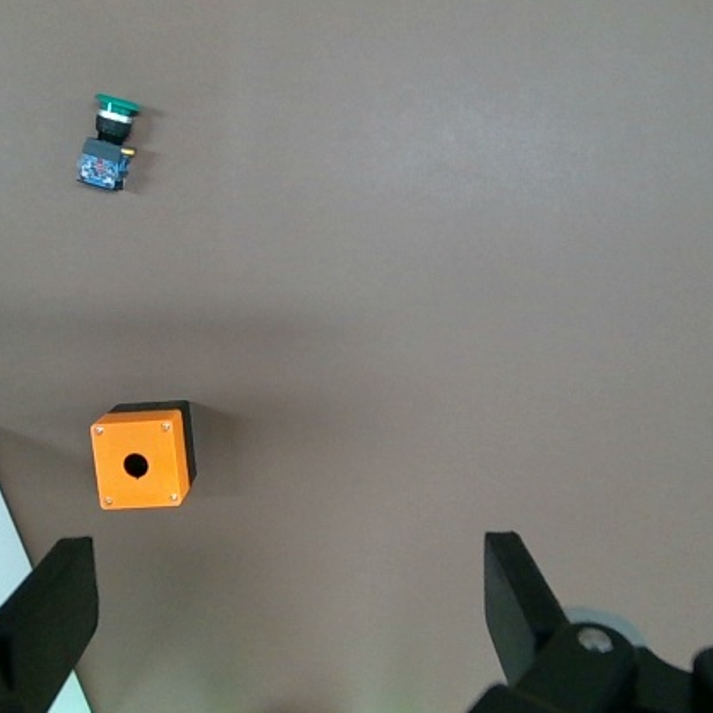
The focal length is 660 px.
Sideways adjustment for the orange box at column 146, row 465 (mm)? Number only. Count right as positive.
-149
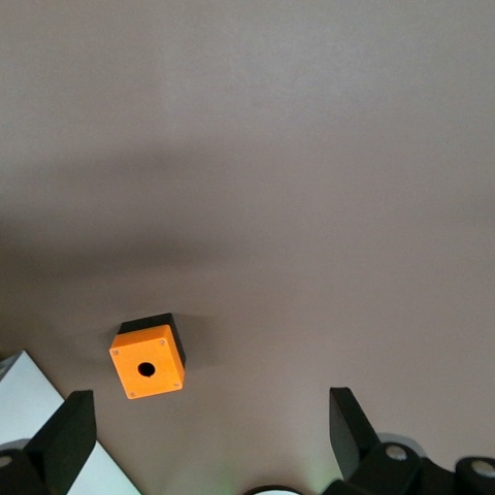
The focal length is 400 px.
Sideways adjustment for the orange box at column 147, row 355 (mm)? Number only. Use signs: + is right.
-96
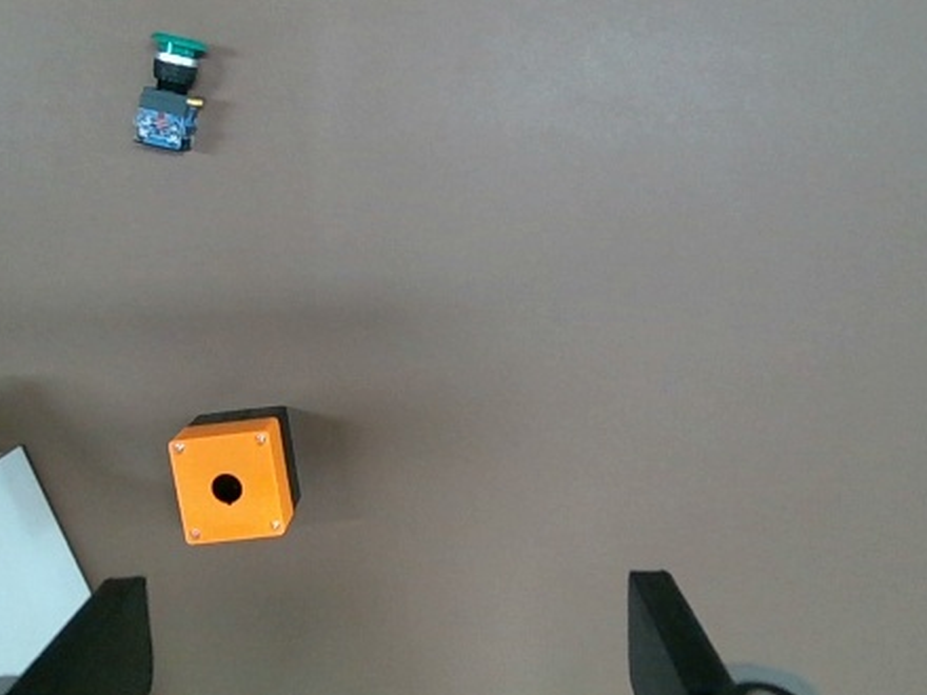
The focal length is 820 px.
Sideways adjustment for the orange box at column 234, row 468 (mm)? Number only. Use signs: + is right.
-130
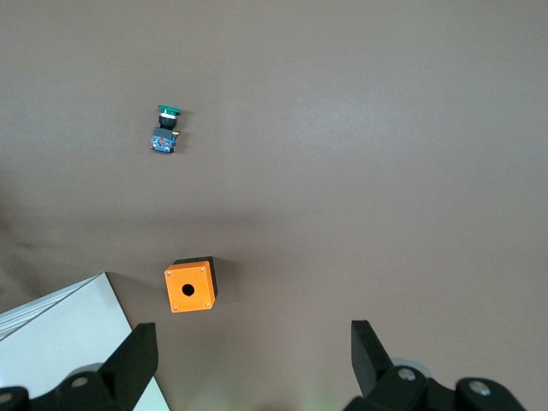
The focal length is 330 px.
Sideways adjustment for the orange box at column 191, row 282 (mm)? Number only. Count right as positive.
-131
